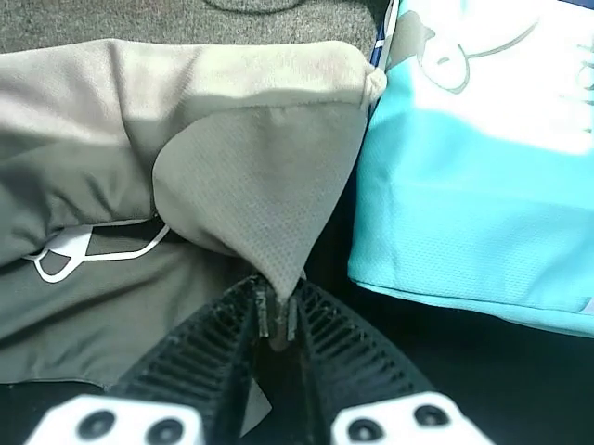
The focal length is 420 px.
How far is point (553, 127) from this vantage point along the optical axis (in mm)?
188

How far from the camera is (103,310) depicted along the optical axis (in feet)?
0.71

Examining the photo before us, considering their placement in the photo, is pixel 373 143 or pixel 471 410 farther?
pixel 471 410

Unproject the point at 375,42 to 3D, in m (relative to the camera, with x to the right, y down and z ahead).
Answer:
(0.051, -0.106, 0.259)

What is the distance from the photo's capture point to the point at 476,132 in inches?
7.10

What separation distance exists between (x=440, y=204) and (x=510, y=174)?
0.03m

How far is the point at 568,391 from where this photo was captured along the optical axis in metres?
0.27

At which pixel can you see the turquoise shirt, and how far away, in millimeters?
(464, 184), 175 millimeters

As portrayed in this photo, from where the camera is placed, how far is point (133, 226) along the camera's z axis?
0.22 m

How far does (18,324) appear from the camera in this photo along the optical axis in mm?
210

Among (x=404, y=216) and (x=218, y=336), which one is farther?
(x=404, y=216)

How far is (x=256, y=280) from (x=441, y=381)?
19.1 cm

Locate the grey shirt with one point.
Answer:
(250, 184)

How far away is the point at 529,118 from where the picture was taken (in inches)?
7.33

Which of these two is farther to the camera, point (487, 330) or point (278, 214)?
point (487, 330)

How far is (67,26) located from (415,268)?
0.24 m

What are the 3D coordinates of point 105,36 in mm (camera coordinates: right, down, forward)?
(-112, -108, 254)

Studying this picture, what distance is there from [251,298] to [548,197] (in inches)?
5.32

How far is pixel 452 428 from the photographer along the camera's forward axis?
7.3cm
